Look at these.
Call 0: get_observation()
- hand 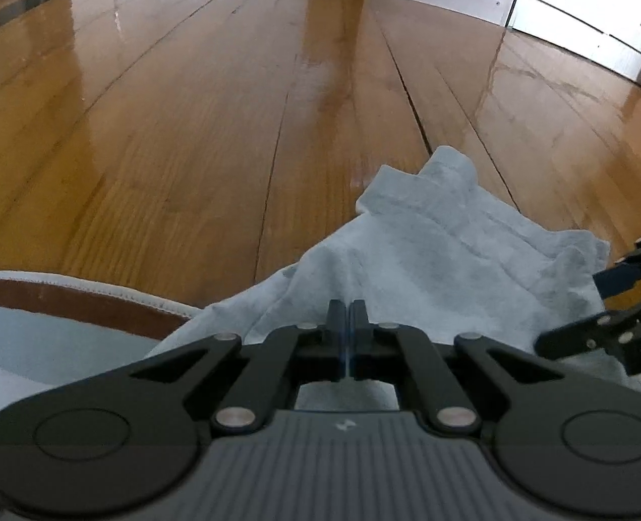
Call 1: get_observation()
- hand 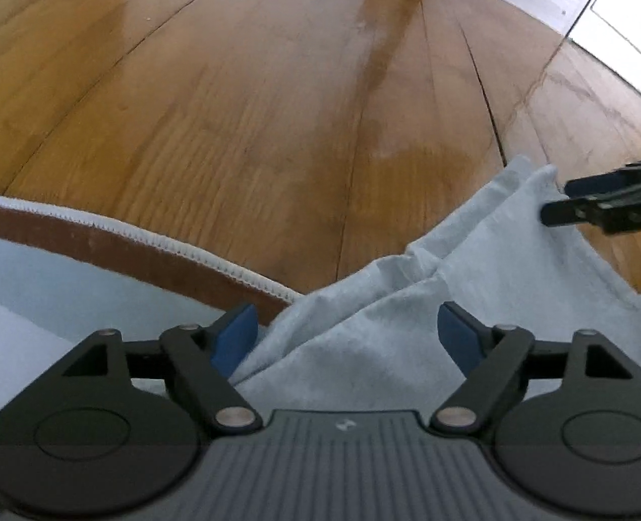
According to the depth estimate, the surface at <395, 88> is 31.1 cm from the camera.
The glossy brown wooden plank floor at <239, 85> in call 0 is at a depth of 35.9 cm.
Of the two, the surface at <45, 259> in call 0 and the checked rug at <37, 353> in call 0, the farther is the surface at <45, 259> in call 0.
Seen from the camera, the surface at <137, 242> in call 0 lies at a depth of 21.6 cm.
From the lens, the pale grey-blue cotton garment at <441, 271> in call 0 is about 22.3 cm away.
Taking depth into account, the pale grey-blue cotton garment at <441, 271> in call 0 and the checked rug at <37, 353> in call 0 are 24.2 cm apart.
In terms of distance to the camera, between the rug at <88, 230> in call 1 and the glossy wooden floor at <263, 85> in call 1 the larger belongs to the glossy wooden floor.
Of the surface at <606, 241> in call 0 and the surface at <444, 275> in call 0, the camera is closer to the surface at <444, 275> in call 0.
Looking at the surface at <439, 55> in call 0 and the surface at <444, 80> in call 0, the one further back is the surface at <439, 55> in call 0.
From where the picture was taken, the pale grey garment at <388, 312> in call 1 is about 16.9 cm away.
